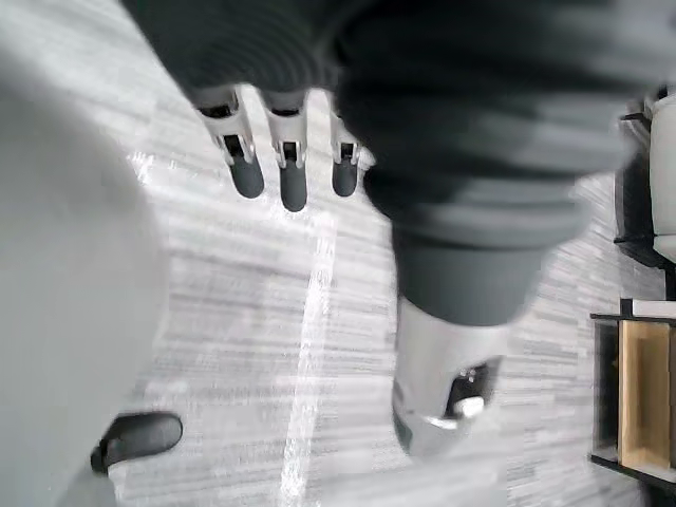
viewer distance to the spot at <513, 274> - 0.061 m.
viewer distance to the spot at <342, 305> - 0.667 m.
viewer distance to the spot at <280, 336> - 0.599 m.
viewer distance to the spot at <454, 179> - 0.051 m.
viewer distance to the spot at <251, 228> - 0.583 m.
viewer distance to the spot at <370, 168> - 0.064 m.
